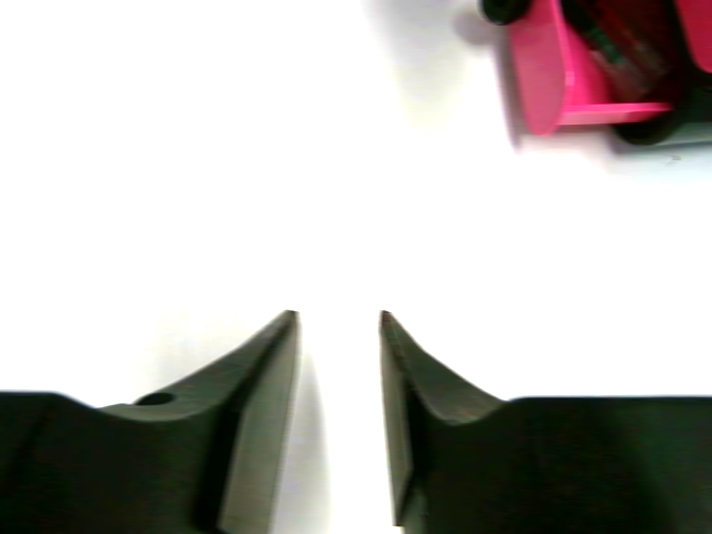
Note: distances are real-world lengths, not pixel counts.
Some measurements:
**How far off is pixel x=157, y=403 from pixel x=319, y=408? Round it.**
The distance is about 0.18 metres.

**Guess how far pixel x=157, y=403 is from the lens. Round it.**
The camera is 0.07 metres from pixel x=157, y=403.

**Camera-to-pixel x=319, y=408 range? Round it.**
I'd say 0.24 metres.

